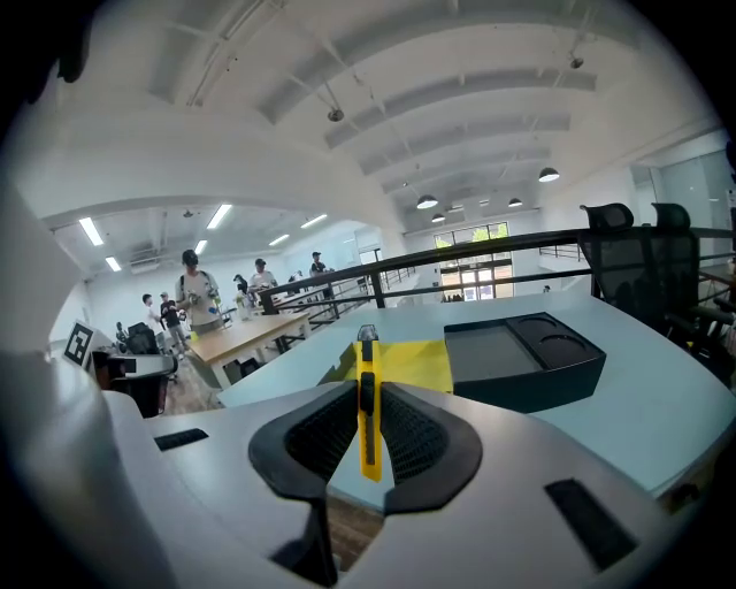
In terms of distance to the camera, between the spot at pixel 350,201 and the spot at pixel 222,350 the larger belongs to the spot at pixel 350,201.
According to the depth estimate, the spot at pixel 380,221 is 5.17 m from the camera.
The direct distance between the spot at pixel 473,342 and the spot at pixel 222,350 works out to 1.18 m.
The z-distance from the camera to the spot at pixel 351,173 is 3.79 m.
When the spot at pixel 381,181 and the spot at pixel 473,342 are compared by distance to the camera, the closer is the spot at pixel 473,342.
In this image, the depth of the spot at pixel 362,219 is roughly 4.30 m.
